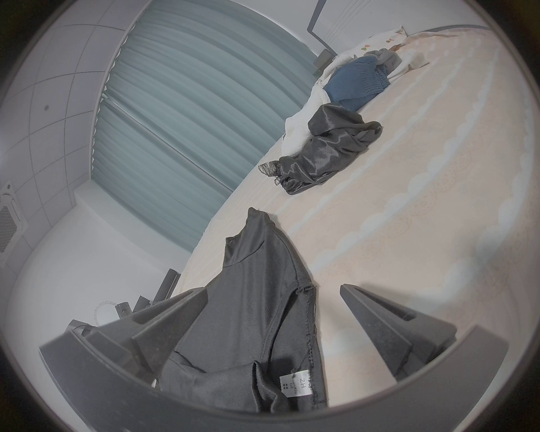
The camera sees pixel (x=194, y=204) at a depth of 1.83 metres.
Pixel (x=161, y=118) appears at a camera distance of 1.19 metres.
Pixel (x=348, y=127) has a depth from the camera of 0.17 metres.
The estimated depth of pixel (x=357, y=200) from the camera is 0.14 metres.
